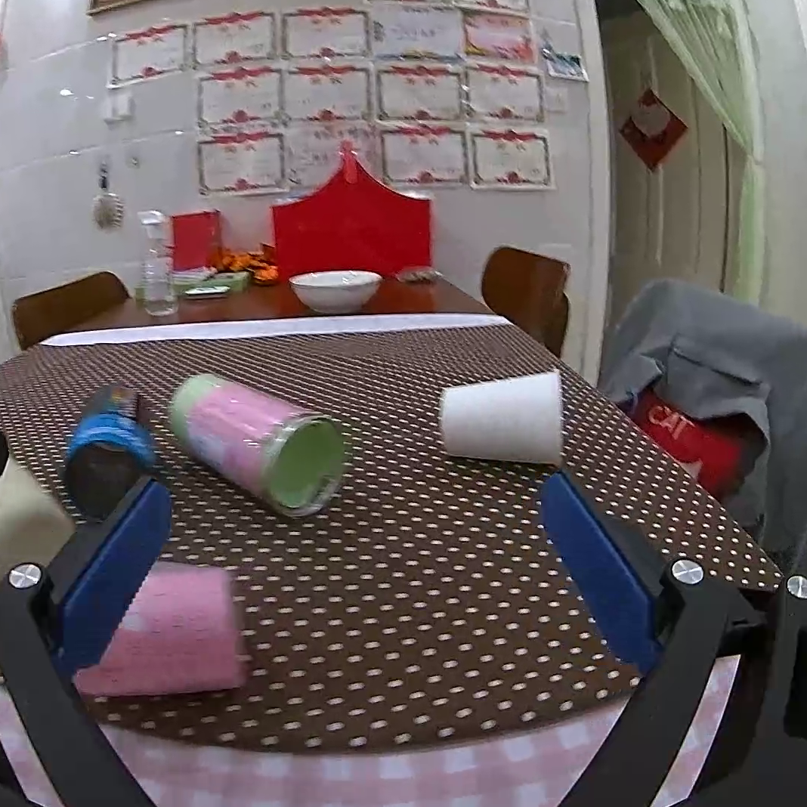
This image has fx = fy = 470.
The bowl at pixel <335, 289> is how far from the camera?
817 mm.

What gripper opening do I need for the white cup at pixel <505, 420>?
60 mm.

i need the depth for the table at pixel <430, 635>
191 mm.

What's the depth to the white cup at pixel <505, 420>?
317 mm.

